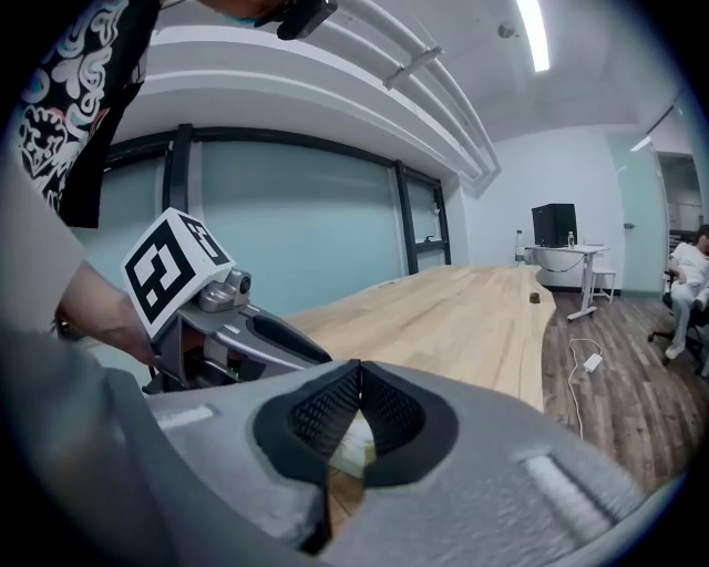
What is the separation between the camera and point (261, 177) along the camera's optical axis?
2.809 feet

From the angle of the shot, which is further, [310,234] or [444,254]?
[444,254]

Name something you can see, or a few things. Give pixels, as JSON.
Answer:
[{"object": "pack", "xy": [356, 451]}]

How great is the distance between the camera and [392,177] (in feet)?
5.03

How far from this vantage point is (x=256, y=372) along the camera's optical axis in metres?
0.10

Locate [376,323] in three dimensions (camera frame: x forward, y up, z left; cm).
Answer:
(46.0, -12.7, -5.3)

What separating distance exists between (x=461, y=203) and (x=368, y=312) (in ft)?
7.31

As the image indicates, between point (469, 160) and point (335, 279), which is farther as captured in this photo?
point (469, 160)

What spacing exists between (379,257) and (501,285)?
1012 millimetres

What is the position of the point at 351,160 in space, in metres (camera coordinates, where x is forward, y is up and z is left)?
(1.244, 1.006, 0.045)

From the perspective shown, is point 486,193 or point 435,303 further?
point 486,193

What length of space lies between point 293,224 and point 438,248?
190.5 cm

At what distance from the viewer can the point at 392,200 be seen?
1.56 meters

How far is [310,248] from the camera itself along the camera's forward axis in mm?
1089

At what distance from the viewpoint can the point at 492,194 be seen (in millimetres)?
2276

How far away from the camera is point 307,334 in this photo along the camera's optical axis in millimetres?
451

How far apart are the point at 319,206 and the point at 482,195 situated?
3007mm

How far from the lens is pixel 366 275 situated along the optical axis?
139.2 centimetres
